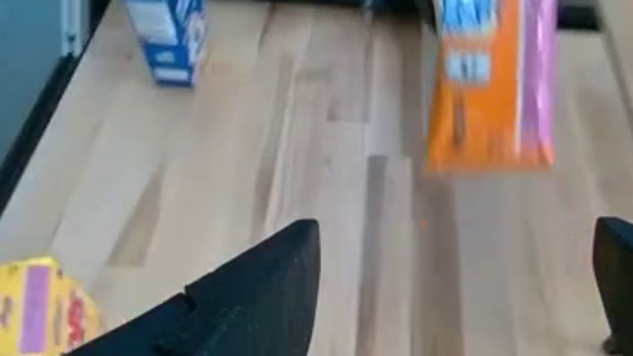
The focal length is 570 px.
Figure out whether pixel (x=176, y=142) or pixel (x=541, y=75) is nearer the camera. pixel (x=541, y=75)
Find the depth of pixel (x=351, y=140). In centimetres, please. 58.0 cm
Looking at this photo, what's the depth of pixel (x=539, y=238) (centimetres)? 50.6 cm
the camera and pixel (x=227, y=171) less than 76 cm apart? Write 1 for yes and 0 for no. 1
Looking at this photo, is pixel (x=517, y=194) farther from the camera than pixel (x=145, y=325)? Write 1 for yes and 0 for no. 1
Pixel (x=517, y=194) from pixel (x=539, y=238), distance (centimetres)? 5.0 cm
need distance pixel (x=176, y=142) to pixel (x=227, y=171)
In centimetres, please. 6.5 cm
